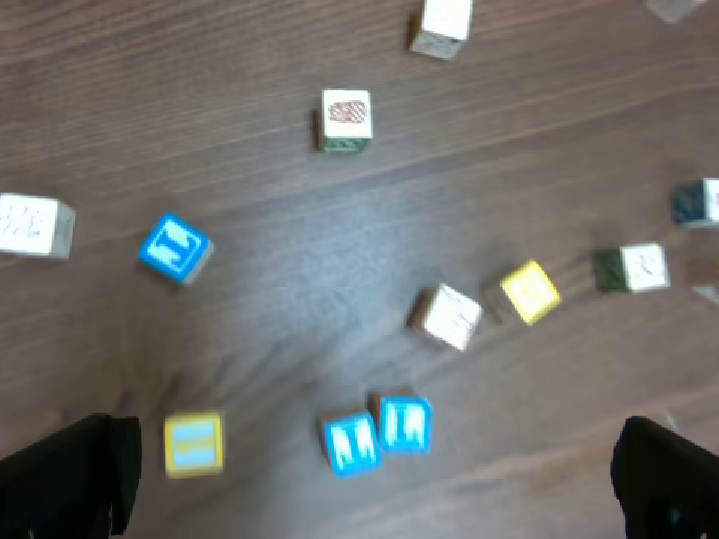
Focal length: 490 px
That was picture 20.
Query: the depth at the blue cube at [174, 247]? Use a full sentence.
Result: From the lens, the blue cube at [174, 247] is about 27.8cm away.
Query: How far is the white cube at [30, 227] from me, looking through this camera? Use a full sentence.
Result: Relative to the camera, the white cube at [30, 227] sits at a depth of 26.5cm.
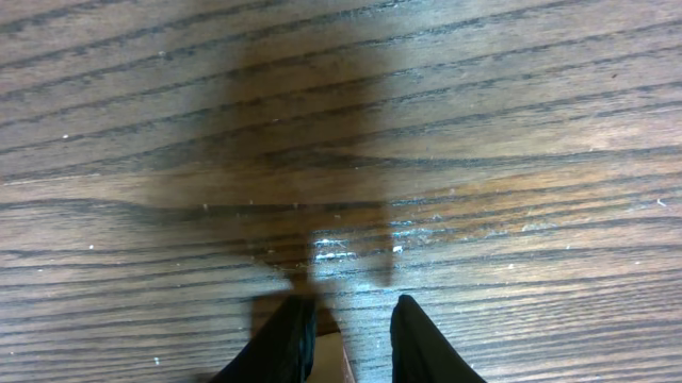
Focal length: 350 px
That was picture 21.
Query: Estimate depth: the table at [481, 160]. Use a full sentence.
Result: The table at [481, 160] sits 9.3cm from the camera.
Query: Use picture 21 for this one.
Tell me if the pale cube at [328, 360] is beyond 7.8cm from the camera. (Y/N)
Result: Y
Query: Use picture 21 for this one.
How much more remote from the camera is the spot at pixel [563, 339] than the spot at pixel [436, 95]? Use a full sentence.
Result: Behind the spot at pixel [436, 95], at a greater camera distance, sits the spot at pixel [563, 339], by 3.0cm.
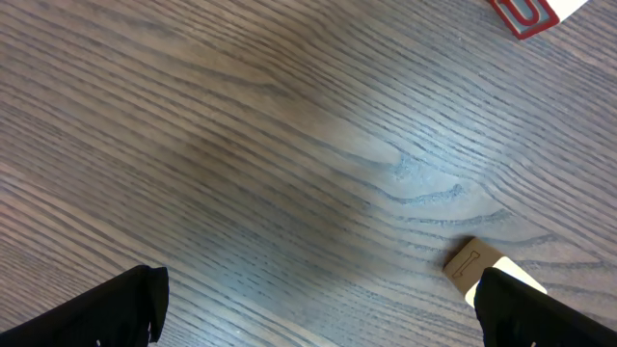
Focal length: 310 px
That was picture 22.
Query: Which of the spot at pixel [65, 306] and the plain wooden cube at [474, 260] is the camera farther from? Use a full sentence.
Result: Depth comparison of the spot at pixel [65, 306] and the plain wooden cube at [474, 260]: the farther is the plain wooden cube at [474, 260].
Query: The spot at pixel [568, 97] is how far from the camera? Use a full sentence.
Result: The z-distance from the camera to the spot at pixel [568, 97] is 16.7cm.
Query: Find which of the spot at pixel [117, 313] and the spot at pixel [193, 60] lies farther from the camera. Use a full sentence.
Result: When the spot at pixel [117, 313] and the spot at pixel [193, 60] are compared by camera distance, the farther is the spot at pixel [193, 60].
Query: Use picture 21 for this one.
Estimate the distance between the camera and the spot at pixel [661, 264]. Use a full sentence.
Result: The estimated depth of the spot at pixel [661, 264] from the camera is 10.8cm.
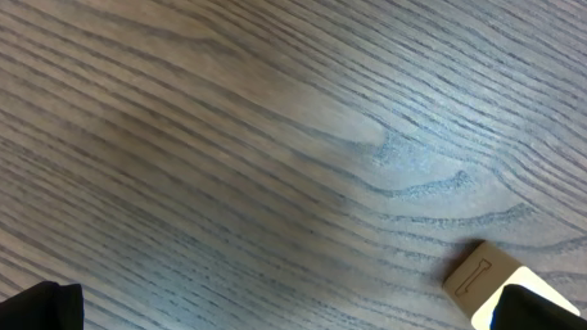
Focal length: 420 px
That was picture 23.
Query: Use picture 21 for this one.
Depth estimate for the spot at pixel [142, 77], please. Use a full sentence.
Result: The depth at the spot at pixel [142, 77] is 8.1cm.
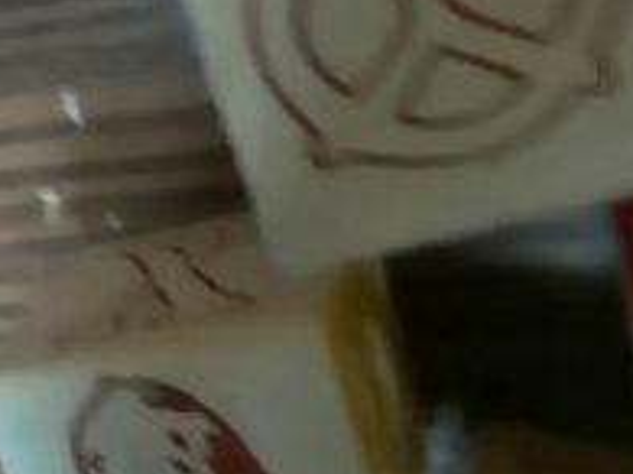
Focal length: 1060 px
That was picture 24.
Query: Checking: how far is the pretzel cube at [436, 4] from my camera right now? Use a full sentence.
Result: The z-distance from the camera to the pretzel cube at [436, 4] is 6.6cm.
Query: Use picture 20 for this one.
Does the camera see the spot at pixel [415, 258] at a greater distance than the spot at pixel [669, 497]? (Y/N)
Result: Y
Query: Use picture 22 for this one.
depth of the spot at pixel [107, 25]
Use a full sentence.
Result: The range from the camera to the spot at pixel [107, 25] is 17.0cm.
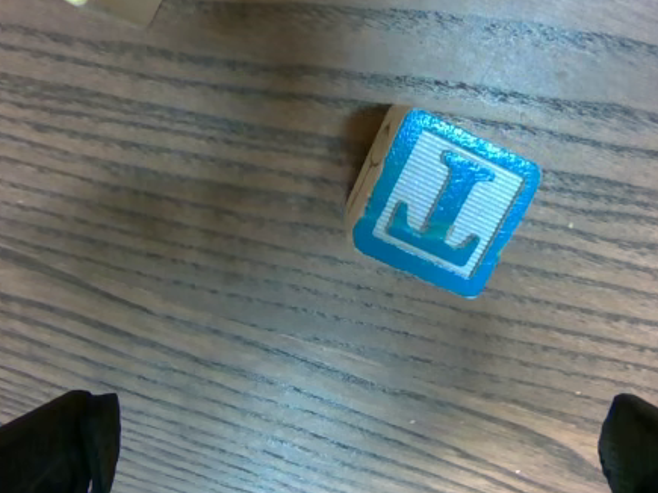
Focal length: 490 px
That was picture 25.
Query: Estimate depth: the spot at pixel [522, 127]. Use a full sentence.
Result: From the viewpoint of this photo, the spot at pixel [522, 127] is 11.9cm away.
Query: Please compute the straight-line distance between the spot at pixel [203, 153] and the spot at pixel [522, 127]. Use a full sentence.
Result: Taking depth into account, the spot at pixel [203, 153] and the spot at pixel [522, 127] are 7.9cm apart.
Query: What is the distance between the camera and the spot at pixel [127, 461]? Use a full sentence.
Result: The distance from the camera to the spot at pixel [127, 461] is 14.8cm.
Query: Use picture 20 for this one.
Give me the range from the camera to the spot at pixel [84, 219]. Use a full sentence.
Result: The depth at the spot at pixel [84, 219] is 30.0cm.
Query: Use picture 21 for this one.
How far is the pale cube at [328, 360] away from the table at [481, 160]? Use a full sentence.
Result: In the real scene, the pale cube at [328, 360] and the table at [481, 160] are separated by 7.3cm, point to point.
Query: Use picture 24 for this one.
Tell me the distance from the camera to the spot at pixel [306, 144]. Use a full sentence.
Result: From the look of it, the spot at pixel [306, 144] is 7.0cm from the camera.
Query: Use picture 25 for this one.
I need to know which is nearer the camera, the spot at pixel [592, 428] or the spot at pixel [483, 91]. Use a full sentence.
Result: Comparing the spot at pixel [592, 428] and the spot at pixel [483, 91], the smaller distance from the camera belongs to the spot at pixel [483, 91].
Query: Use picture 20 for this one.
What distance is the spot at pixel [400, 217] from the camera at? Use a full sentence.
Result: The distance from the camera to the spot at pixel [400, 217] comes out to 33.9cm.
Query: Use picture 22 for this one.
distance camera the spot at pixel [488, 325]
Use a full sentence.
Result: Along the camera's viewing axis, the spot at pixel [488, 325] is 8.7cm out.
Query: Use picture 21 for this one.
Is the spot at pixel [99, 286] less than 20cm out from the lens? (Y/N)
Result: Y
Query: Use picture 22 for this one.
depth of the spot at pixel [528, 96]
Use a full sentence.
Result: Seen from the camera, the spot at pixel [528, 96] lies at a depth of 16.8cm.
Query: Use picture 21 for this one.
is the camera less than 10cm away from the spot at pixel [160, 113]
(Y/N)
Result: Y
